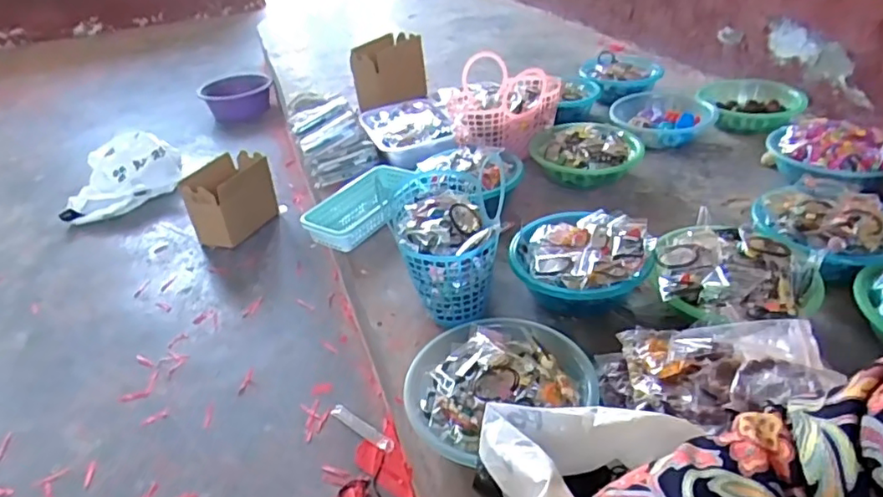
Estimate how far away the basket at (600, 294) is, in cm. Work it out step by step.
Opposite edges: (508, 261), (653, 261)
Real size ~ 23.8 cm
Apparent size = 653 - 508 = 145 px
Focal length ~ 580 px
Distance = focal length * real size / apparent size = 580 * 23.8 / 145 = 95.2 cm
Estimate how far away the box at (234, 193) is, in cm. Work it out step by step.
Opposite edges: (188, 216), (273, 183)
Real size ~ 24.5 cm
Apparent size = sqrt((273 - 188)**2 + (216 - 183)**2) = 91 px
Distance = focal length * real size / apparent size = 580 * 24.5 / 91 = 156.2 cm
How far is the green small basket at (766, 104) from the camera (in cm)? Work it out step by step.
Opposite edges: (697, 97), (808, 98)
Real size ~ 26.9 cm
Apparent size = sqrt((808 - 697)**2 + (98 - 97)**2) = 111 px
Distance = focal length * real size / apparent size = 580 * 26.9 / 111 = 140.6 cm
